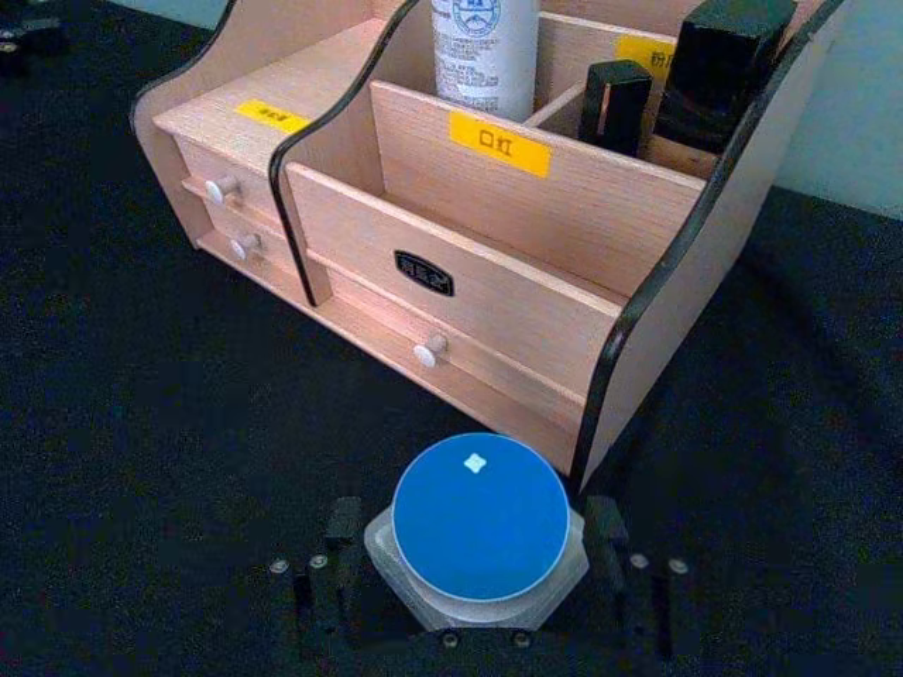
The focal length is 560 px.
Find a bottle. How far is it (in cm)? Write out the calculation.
Position in the image: (487, 38)
Opposite edges: (436, 61), (535, 61)
Size in pixels = 535 - 436 = 99 px
Actual size: about 4.2 cm
Distance = focal length * actual size / size in pixels = 560 * 4.2 / 99 = 23.8 cm
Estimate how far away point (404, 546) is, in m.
0.157
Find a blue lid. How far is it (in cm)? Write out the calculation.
Position in the image: (481, 511)
Opposite edges: (392, 517), (569, 517)
Size in pixels = 569 - 392 = 177 px
Actual size: about 5.2 cm
Distance = focal length * actual size / size in pixels = 560 * 5.2 / 177 = 16.5 cm
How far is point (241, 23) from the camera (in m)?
0.307
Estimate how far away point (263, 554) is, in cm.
21.8
